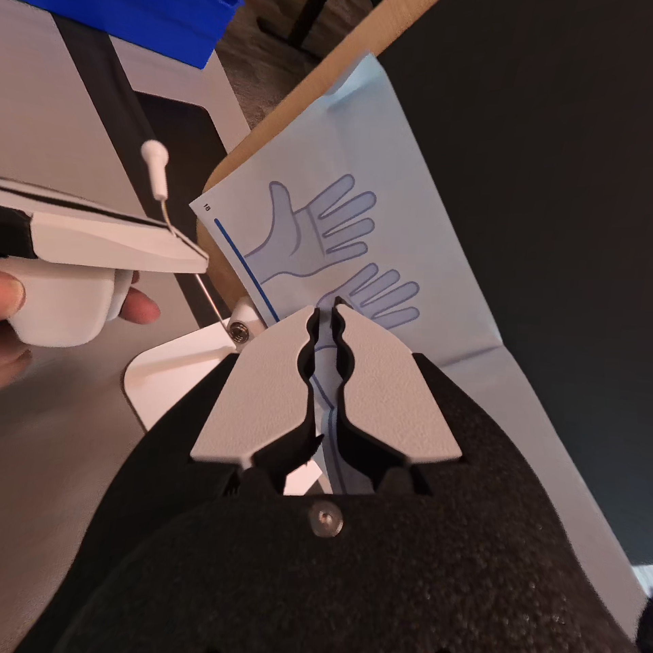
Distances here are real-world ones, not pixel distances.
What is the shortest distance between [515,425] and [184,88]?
51.0 centimetres

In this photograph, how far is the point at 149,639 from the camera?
0.122 feet

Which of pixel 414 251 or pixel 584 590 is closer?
pixel 584 590

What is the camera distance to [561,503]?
0.414ft

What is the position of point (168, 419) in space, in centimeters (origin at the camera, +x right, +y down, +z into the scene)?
(-4.2, 2.5, 7.2)

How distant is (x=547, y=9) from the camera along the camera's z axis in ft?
0.298

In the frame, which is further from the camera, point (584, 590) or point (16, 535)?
point (16, 535)

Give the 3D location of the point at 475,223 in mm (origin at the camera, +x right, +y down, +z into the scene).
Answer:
(63, -43, 115)

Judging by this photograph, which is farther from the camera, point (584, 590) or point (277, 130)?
point (277, 130)

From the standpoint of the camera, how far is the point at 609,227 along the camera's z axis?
0.344ft

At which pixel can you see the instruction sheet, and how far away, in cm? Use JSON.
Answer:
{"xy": [353, 219], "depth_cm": 12.4}

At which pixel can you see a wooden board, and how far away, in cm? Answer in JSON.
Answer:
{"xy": [220, 275], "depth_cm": 16.0}

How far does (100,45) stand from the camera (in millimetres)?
304

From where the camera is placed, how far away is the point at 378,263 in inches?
4.94

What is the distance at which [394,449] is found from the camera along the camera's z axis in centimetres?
6.5

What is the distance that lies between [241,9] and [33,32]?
204.9 cm

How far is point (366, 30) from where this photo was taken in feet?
0.346

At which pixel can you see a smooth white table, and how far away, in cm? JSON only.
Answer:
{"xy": [53, 106], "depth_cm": 26.1}

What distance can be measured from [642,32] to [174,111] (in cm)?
42.8

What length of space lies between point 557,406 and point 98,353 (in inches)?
12.88
